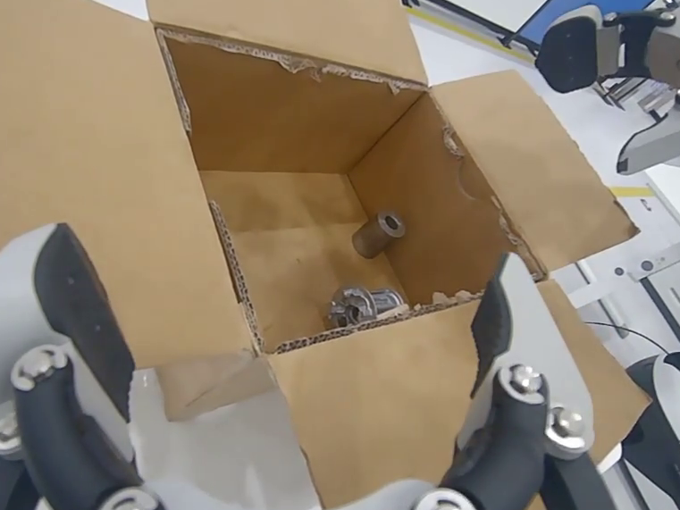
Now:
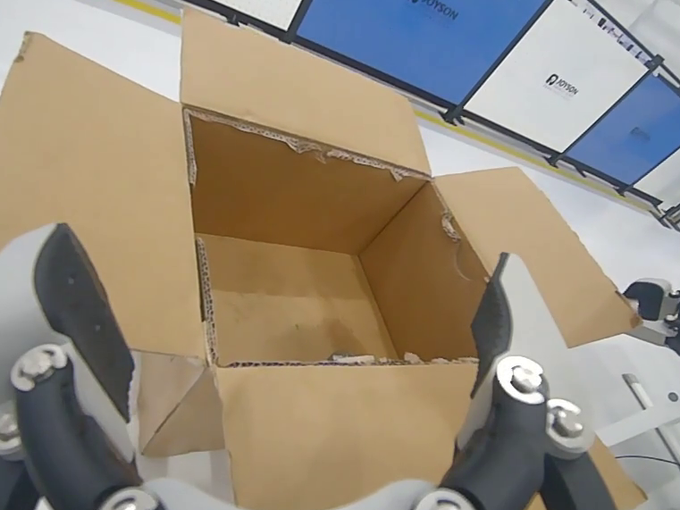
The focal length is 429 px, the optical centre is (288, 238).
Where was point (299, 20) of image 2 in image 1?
out of view
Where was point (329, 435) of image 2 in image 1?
[386, 402]
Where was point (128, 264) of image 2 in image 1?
[148, 257]
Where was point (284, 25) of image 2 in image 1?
out of view
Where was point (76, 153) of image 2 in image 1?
[50, 118]
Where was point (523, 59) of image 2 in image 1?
out of view
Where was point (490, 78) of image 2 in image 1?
out of view
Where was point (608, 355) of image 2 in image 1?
hidden
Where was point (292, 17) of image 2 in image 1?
out of view
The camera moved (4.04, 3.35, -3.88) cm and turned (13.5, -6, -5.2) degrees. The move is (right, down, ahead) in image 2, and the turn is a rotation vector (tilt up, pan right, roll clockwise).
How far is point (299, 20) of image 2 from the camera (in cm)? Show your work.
Same point in image 1: out of view, so can't triangulate
Estimated depth ≈ 242.6 cm
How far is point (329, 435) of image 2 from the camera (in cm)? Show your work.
Same point in image 1: (386, 402)
Lens distortion: small
Without the rotation = (386, 402) rotated by (-13.5, 6, 5.2) degrees = (429, 552)
Parallax in y = 552 − 435 = 117 px
Pixels from centre = 552 − 238 = 314 px
Depth = (focal length × move down − pixels from centre × move ahead) ÷ parallax = (429 × 3.35 − 314 × (-3.88)) ÷ 117 = (1437.15 − (-1218.32)) ÷ 117 = 2655.47 ÷ 117 = 22.7 cm
